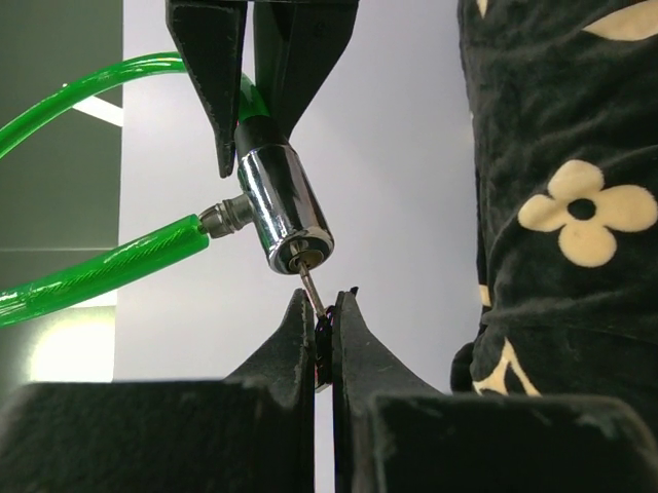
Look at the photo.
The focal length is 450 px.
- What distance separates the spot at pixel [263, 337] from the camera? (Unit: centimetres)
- About 75.0 cm from the camera.
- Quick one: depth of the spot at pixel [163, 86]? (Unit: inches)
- About 33.1 in from the camera.
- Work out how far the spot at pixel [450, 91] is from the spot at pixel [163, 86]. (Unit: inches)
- Straight line: 20.9 in.
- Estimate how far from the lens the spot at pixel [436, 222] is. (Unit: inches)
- About 26.6 in from the camera.
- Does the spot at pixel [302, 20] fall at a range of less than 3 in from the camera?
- No.
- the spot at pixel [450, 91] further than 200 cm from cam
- No.
